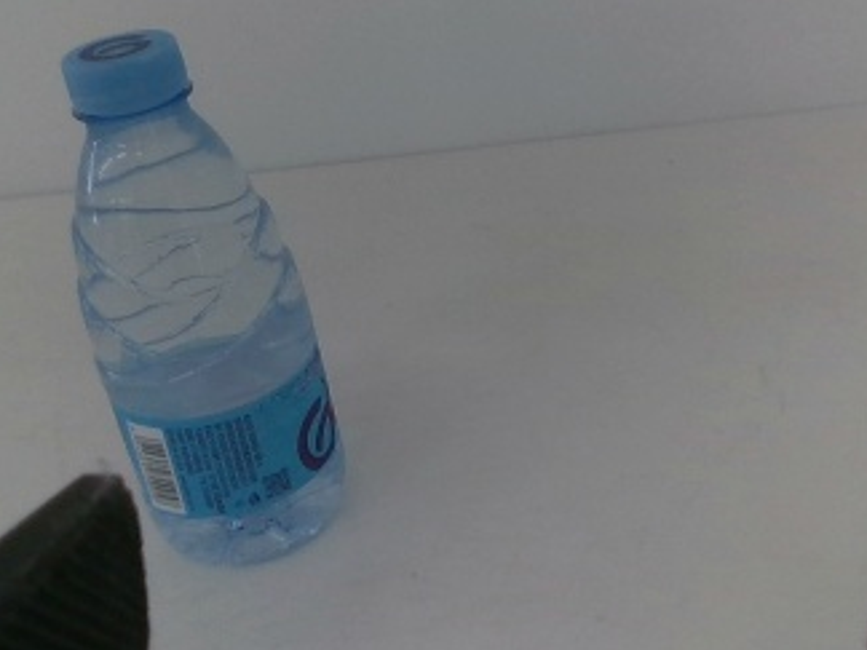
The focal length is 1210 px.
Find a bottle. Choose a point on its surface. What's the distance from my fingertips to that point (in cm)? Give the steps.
Where the fingertips would meet: at (514, 565), depth ≈ 11.9 cm
Bottle: at (204, 308), depth ≈ 34.2 cm
Forward = object depth − fingertip depth = 34.2 − 11.9 = 22.3 cm
Right of the fingertips ≈ -7.5 cm
Down from the fingertips ≈ -1.3 cm
Distance = √(forward² + right² + down²) = √(22.3² + (-7.5)² + (-1.3)²) = 23.6 cm
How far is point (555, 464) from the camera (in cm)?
41.2
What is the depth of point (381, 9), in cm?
61.6
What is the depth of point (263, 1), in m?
0.617
